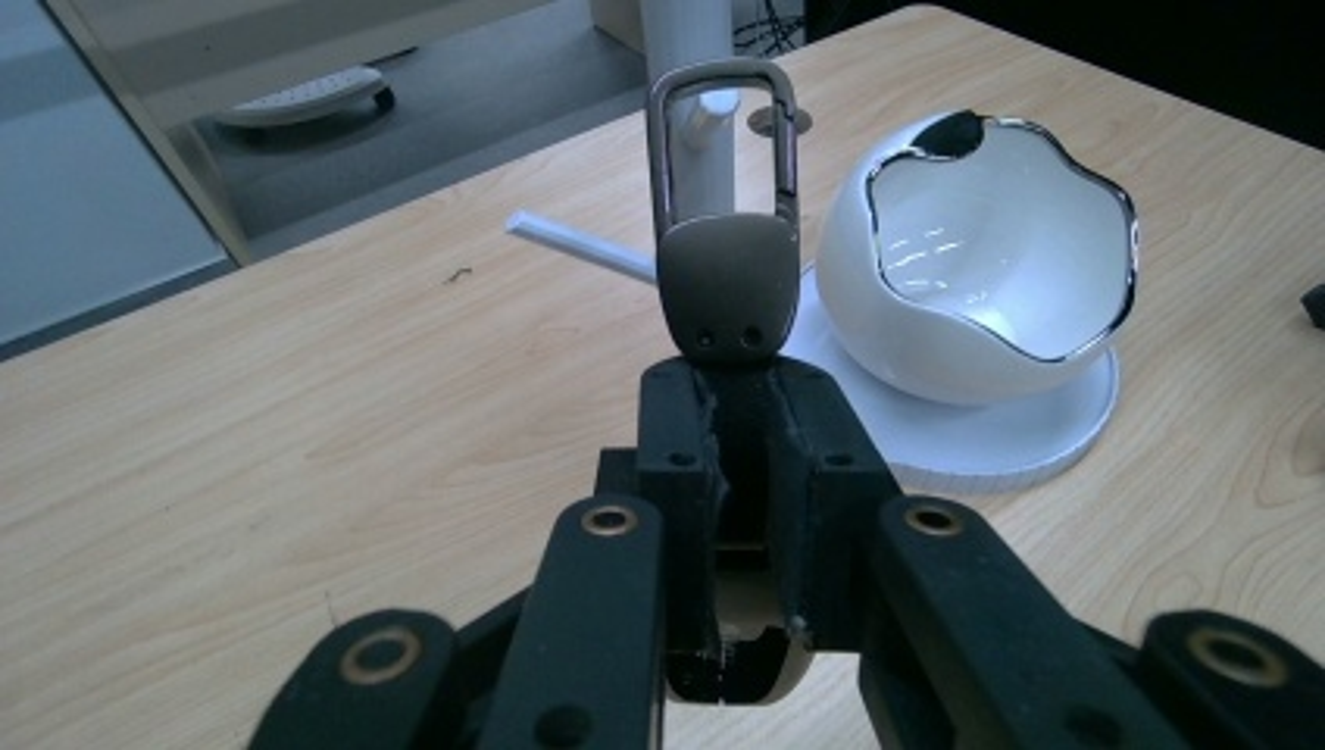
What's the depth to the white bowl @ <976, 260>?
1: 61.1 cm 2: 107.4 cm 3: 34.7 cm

3

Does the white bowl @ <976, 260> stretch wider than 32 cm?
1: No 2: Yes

1

